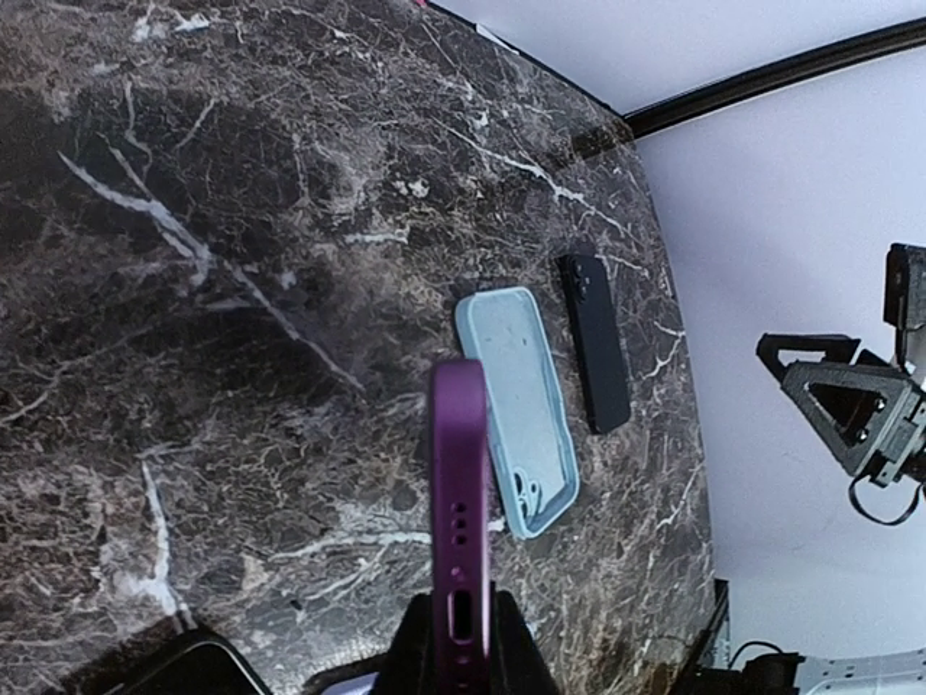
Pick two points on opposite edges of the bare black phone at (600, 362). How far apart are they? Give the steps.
Physical span ≈ 14.4 cm
Edge pixels: (580, 255), (613, 427)
Apparent span = sqrt((613 - 580)^2 + (427 - 255)^2) = 175 px
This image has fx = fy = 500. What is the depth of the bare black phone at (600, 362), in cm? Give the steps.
Depth = focal length * physical span / apparent span = 500 * 14.4 / 175 = 41.1 cm
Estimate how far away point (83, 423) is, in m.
0.14
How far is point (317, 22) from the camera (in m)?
0.24
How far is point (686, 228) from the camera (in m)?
0.66
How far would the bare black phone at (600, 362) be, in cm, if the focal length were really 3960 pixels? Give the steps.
Depth = focal length * physical span / apparent span = 3960 * 14.4 / 175 = 325.9 cm
